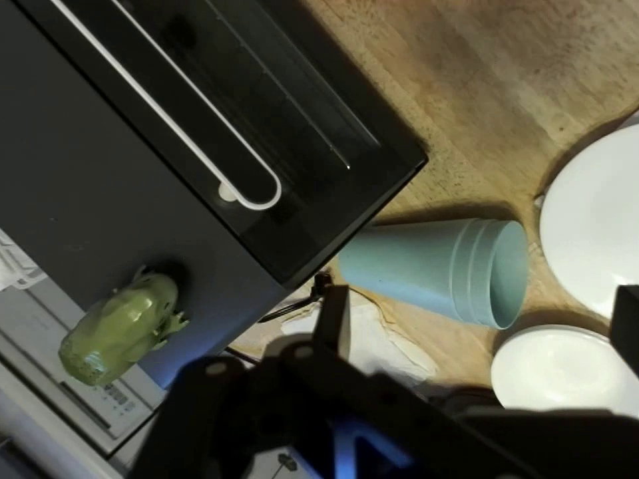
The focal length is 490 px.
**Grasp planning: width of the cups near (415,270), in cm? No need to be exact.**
8

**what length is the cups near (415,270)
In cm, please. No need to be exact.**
17

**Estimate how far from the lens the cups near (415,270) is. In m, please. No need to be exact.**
0.40

